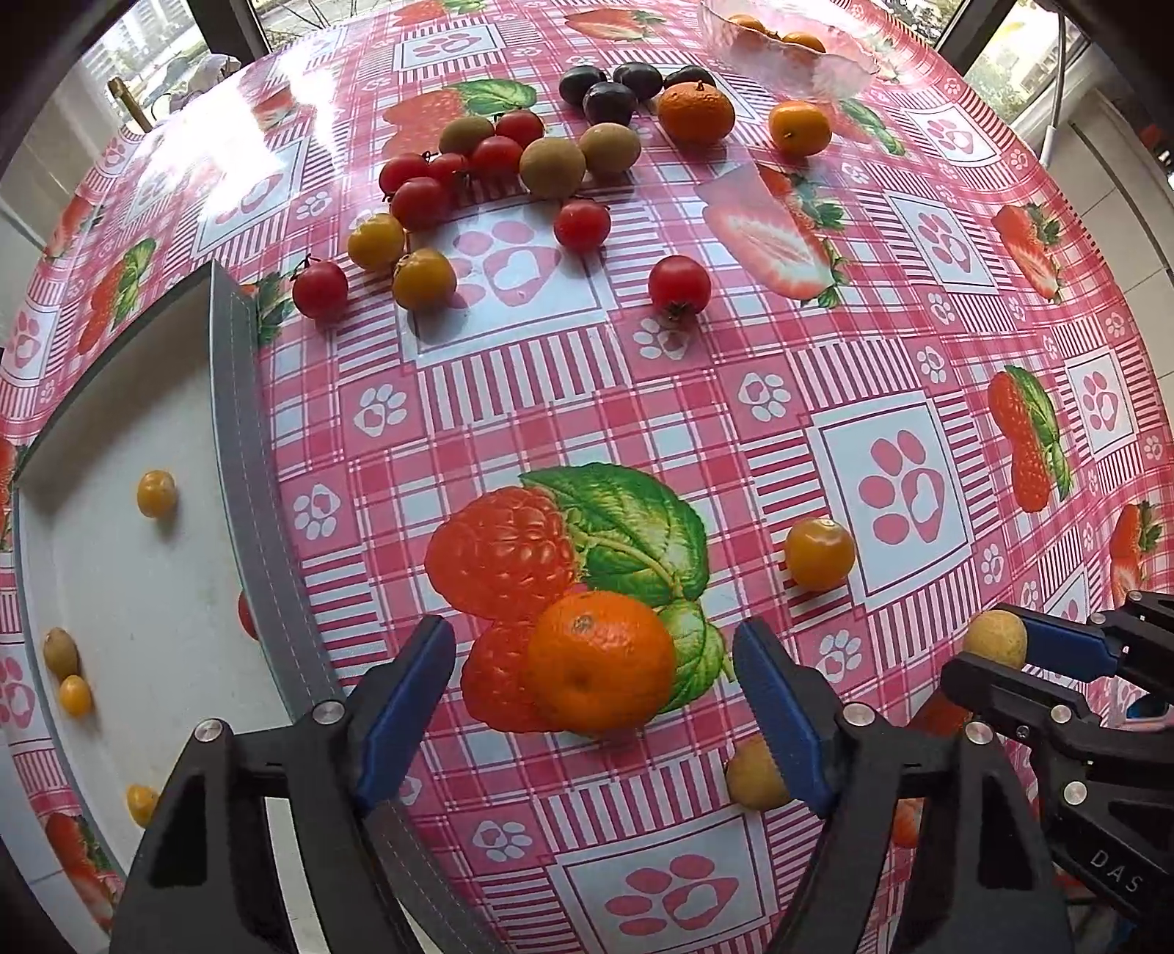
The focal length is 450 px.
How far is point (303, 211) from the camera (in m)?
0.15
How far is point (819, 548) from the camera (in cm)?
12.2
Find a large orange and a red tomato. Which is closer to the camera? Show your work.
Large orange: pixel (601, 657), depth ≈ 10.8 cm
Red tomato: pixel (580, 223), depth ≈ 13.9 cm
Compare the depths: 10.8 < 13.9
Closer to the camera: large orange
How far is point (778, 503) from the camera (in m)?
0.14
